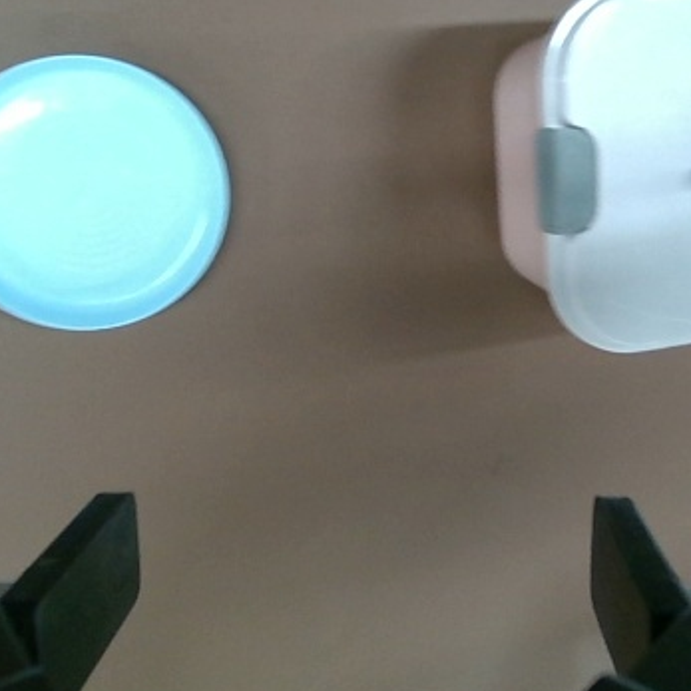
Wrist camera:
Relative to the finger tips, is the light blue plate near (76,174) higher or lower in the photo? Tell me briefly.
The light blue plate near (76,174) is higher in the photo.
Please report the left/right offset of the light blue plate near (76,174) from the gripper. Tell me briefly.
About 21.9 centimetres to the left, I think.
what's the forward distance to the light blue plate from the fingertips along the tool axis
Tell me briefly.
Roughly 36.8 centimetres ahead of the tips.
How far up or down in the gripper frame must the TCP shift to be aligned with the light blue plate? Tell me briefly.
Looks like 8.0 centimetres up.
